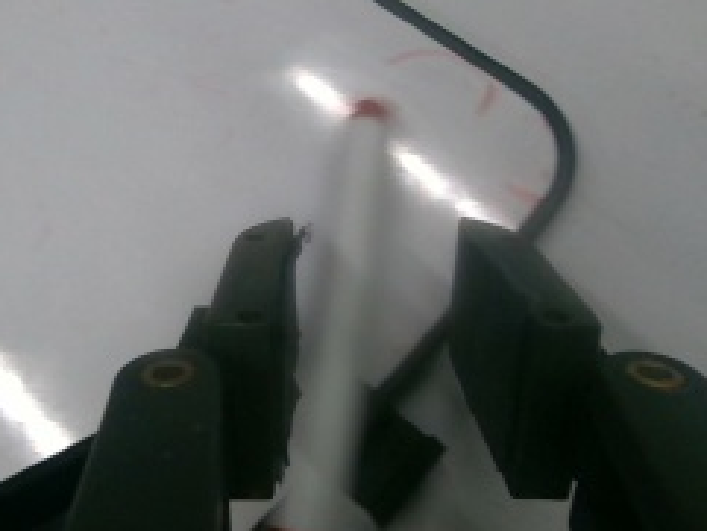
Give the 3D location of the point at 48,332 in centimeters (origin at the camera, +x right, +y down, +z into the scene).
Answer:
(-6.0, 1.3, 12.3)

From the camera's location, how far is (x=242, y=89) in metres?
0.137

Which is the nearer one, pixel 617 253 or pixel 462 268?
pixel 462 268

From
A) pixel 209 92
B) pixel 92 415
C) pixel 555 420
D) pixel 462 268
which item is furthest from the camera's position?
pixel 209 92

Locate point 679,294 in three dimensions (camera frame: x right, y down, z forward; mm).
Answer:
(59, 5, 118)

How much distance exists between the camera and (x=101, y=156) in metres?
0.135

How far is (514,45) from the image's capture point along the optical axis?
0.455 ft

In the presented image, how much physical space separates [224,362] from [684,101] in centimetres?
11.0

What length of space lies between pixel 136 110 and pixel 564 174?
0.091m

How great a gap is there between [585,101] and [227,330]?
9.6 centimetres

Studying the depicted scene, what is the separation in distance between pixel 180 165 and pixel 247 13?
1.59 inches

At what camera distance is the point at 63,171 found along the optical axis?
5.31 inches

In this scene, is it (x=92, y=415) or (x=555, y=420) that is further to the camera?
(x=92, y=415)

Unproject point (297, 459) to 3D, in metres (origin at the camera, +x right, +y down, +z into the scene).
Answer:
(-0.009, 0.033, 0.107)

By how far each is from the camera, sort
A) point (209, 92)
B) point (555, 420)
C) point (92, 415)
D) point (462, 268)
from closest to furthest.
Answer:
point (555, 420) → point (462, 268) → point (92, 415) → point (209, 92)

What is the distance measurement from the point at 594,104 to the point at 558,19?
0.89 inches

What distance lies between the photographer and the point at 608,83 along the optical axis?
0.438 feet

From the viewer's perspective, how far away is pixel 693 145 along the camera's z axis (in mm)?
128

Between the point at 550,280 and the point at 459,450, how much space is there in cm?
4.4

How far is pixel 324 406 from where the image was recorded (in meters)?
0.111

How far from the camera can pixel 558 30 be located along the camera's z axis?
139 mm

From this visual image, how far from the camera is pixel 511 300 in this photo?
3.14 inches
